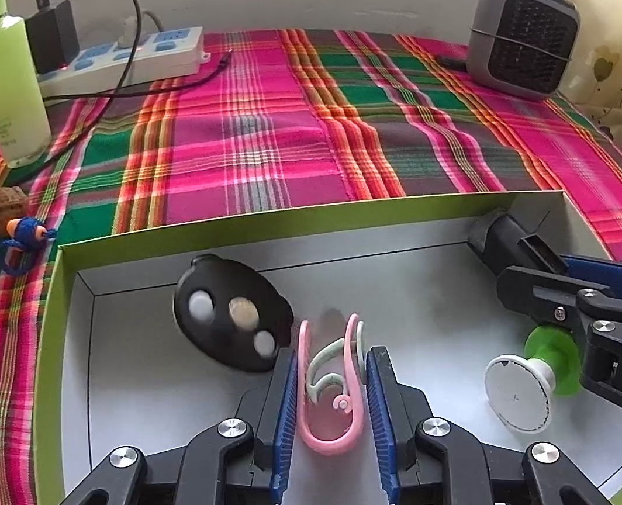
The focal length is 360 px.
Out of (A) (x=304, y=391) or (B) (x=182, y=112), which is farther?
(B) (x=182, y=112)

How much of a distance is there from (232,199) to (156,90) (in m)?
0.140

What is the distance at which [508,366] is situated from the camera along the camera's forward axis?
0.352 feet

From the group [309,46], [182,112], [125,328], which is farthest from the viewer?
[309,46]

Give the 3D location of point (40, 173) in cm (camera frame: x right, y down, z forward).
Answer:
(-18.9, -5.7, 19.4)

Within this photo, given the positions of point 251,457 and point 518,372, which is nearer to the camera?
point 251,457

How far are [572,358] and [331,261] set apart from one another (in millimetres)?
110

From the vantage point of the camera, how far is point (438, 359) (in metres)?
0.135

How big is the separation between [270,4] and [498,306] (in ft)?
1.519

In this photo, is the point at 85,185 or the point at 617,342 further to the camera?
the point at 85,185

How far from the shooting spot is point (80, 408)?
0.104 m

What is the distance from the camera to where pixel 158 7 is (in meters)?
0.365

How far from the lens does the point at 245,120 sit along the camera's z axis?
0.229 meters

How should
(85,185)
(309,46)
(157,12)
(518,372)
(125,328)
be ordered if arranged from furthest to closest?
(157,12) > (309,46) > (85,185) > (125,328) > (518,372)

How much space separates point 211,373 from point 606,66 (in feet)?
2.422

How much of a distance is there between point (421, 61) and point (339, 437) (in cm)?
37.2

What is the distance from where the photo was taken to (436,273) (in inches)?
6.34

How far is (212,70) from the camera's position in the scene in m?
0.286

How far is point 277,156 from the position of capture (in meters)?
0.207

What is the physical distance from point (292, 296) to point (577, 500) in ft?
0.410

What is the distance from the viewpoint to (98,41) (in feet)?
1.213

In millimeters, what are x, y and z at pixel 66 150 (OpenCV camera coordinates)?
(-176, -75, 209)

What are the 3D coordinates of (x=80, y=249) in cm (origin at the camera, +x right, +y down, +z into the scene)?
(-8.8, -0.2, 11.8)
